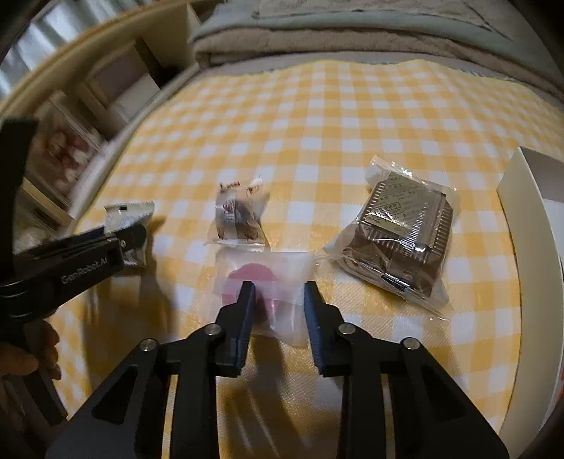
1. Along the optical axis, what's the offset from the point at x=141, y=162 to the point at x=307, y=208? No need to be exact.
-4 inches
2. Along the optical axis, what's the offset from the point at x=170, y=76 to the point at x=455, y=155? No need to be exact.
-17 inches
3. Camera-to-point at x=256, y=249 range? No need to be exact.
6 inches
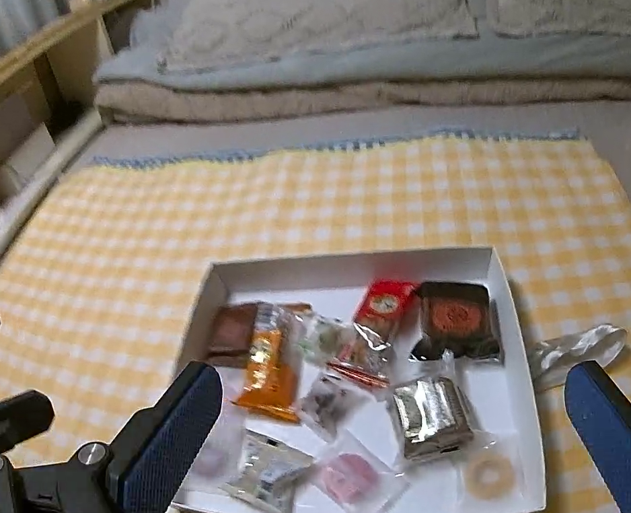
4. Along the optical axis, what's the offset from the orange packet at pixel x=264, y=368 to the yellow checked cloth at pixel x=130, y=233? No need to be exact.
9 inches
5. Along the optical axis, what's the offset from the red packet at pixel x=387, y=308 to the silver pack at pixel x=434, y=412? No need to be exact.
-4 inches
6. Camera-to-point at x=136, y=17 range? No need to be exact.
39 inches
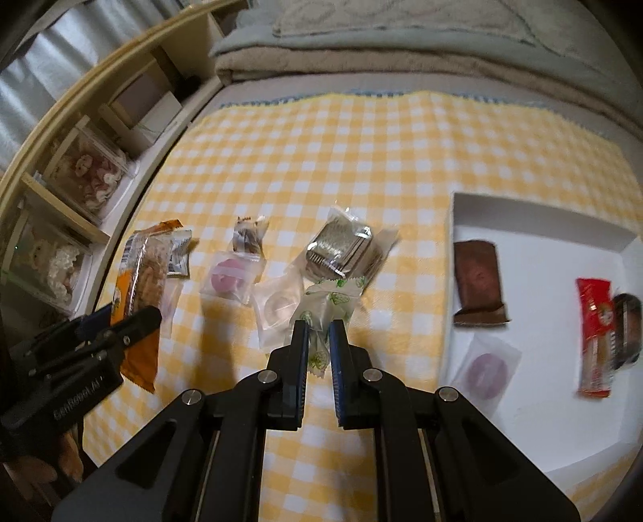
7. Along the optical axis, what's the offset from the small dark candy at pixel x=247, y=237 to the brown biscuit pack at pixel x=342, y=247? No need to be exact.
-2 inches
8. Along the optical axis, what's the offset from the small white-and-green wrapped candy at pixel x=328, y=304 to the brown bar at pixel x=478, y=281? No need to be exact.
2 inches
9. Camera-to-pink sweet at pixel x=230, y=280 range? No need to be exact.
10 inches
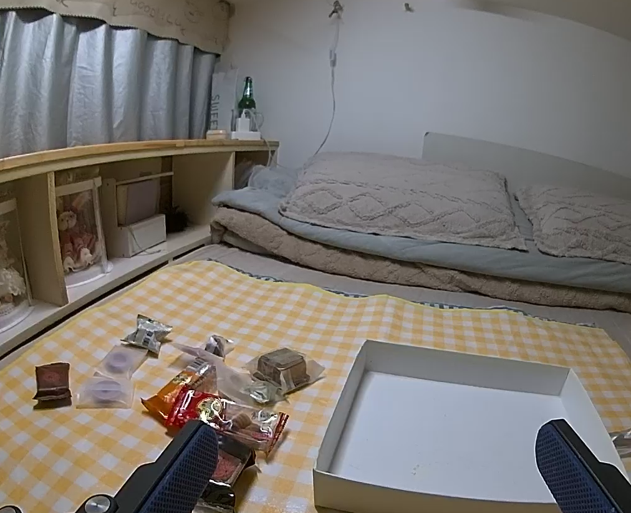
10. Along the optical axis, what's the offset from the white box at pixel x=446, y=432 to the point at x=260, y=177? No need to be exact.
36 inches
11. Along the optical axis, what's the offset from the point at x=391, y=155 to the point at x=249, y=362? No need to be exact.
-33 inches
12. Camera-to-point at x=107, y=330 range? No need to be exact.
22 inches
